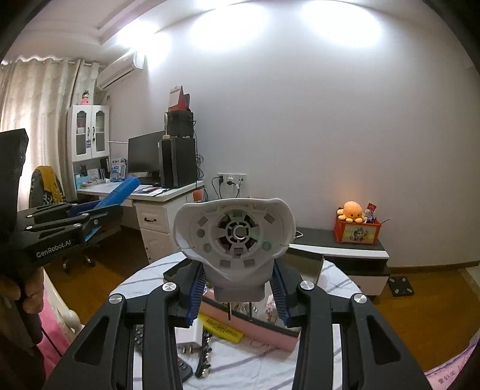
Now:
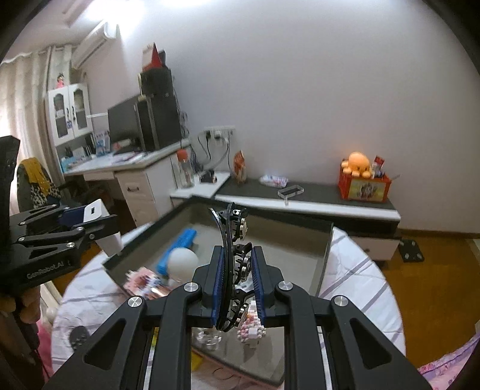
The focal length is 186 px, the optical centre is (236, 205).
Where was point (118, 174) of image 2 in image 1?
[137, 203]
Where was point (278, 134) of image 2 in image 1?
[283, 183]
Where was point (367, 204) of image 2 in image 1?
[359, 246]
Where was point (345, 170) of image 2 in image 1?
[340, 217]
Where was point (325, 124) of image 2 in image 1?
[325, 175]
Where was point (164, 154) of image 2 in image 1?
[181, 192]
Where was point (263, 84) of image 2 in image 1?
[274, 137]
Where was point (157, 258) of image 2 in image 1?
hidden
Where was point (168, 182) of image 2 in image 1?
hidden
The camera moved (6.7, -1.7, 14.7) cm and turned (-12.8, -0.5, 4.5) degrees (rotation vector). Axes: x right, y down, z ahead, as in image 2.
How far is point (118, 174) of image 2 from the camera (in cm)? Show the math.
In image 1: (137, 203)
Lens distortion: too large to triangulate
Depth ~ 102.1 cm
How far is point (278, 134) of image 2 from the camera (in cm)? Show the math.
In image 1: (283, 183)
Lens distortion: too large to triangulate
Depth ~ 114.8 cm
